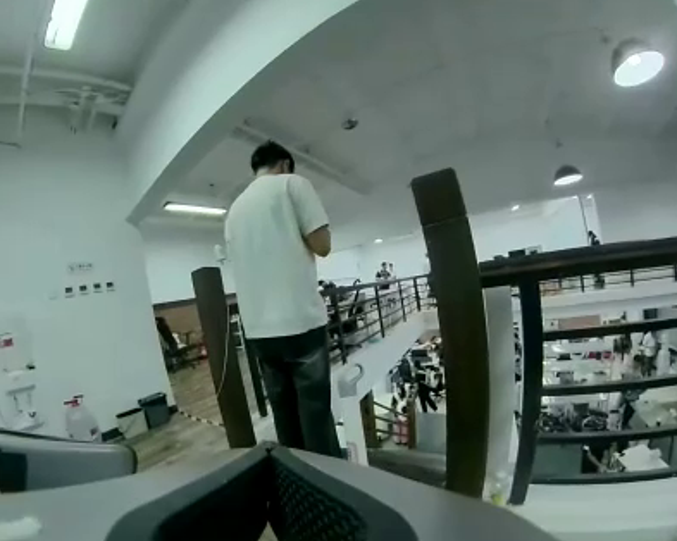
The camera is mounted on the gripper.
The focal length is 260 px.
The spot at pixel x=78, y=362 is how far from the spot at pixel x=279, y=152?
[A] 14 feet
[B] 8 feet
B
depth from camera for the spot at pixel x=78, y=362
[A] 2 feet
[B] 5 feet
B
Please report the distance between the lens and the spot at pixel x=43, y=205. No need to be exact.
5 feet
How far is the spot at pixel x=119, y=393 from where the picture was taken?
[A] 21 feet
[B] 5 feet
[C] 11 feet
[D] 3 feet
B
Find the real distance, not the image one, between the spot at pixel x=119, y=393 and the spot at pixel x=43, y=205.
[A] 7 feet
[B] 13 feet
A
Could you estimate how far the spot at pixel x=484, y=180 is from the camera?
[A] 28 feet
[B] 9 feet
[C] 49 feet
[D] 16 feet
D
What's the spatial distance between the spot at pixel x=484, y=180 and the spot at pixel x=348, y=155?
[A] 26 feet
[B] 9 feet
[C] 15 feet
[D] 5 feet
B
What's the z-distance of the spot at pixel x=279, y=152 from the camera?
[A] 6 feet
[B] 4 feet
B
